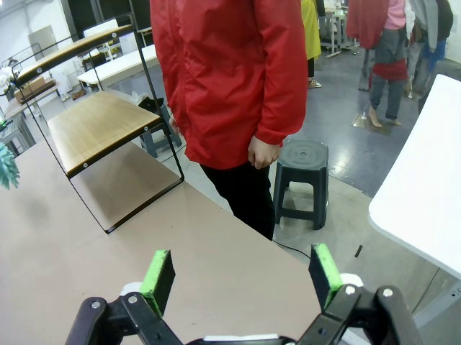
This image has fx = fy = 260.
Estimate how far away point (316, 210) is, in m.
1.340
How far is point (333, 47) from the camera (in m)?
3.909
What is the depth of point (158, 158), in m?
2.279
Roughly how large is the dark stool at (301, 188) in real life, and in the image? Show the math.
Physical span ~ 43.2 cm
Edges: (299, 218), (305, 141)
Apparent span = sqrt((305 - 299)**2 + (218 - 141)**2) = 77 px
